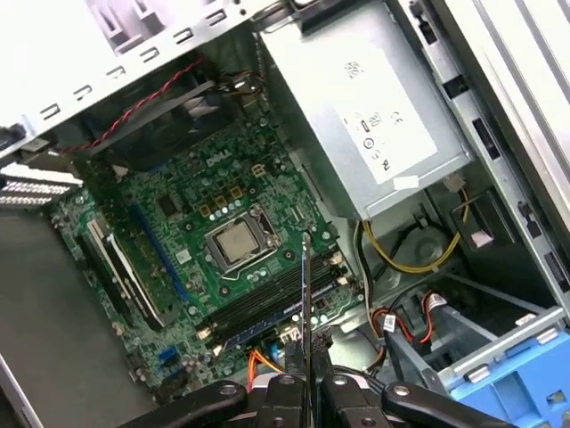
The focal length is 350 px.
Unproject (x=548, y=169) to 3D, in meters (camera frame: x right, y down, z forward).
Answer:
(0.154, -0.028, 0.203)

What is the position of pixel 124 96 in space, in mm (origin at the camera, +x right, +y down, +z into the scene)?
(-96, -73, 211)

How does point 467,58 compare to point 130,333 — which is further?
point 130,333

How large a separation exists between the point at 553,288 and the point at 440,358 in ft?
0.62

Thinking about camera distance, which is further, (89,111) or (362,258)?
(362,258)

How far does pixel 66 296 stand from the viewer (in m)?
0.33

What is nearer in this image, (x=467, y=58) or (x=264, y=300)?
(x=467, y=58)

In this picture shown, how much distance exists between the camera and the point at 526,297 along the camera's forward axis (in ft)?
0.83

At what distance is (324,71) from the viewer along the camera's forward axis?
8.54 inches

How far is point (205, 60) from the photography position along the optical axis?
0.735ft

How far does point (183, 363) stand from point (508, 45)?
0.37 m

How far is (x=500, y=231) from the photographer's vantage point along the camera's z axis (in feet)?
0.72

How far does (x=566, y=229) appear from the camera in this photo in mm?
203

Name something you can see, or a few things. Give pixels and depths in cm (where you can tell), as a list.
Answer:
- processor socket [233, 242]: 35.5 cm
- memory stick [305, 295]

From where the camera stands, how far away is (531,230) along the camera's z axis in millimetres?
210

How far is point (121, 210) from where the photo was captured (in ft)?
1.06

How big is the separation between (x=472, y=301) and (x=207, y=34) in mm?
280

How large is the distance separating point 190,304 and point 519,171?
30.5 centimetres
